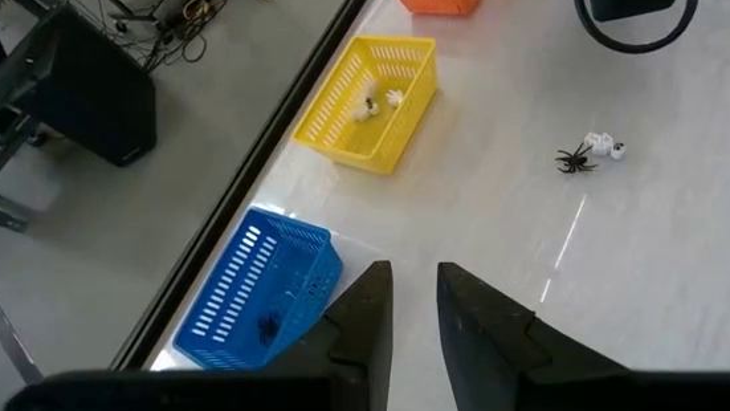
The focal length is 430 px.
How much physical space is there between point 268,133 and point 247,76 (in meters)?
1.91

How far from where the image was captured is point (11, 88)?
2.18m

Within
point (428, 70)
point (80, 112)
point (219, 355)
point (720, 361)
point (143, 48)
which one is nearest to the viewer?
point (720, 361)

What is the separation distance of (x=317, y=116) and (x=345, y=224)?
0.424 feet

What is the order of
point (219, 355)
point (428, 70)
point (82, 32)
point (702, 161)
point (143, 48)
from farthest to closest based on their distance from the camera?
point (143, 48), point (82, 32), point (428, 70), point (219, 355), point (702, 161)

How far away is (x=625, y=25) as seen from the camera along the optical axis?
16.34 inches

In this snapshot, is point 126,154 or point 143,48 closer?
point 126,154

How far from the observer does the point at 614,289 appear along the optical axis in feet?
1.03

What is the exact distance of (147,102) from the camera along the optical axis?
249.1 centimetres

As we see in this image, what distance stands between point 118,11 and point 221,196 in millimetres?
3266

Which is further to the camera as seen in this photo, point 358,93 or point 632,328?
point 358,93

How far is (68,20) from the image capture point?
85.76 inches

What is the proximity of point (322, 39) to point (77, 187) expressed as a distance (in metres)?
2.51

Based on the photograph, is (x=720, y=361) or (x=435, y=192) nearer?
(x=720, y=361)

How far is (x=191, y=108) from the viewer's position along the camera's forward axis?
2385mm

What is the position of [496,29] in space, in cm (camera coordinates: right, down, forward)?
(15.1, -20.2, 48.8)

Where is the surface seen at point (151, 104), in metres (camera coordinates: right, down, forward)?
(-1.246, -0.592, 2.526)

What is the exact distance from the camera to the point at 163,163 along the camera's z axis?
2.25 m

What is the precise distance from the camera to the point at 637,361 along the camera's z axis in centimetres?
28.9

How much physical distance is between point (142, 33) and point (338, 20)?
9.821 ft

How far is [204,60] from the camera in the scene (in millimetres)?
2563

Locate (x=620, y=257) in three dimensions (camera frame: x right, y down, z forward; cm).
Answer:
(19.7, 4.0, 32.3)

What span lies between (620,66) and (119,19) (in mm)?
3531
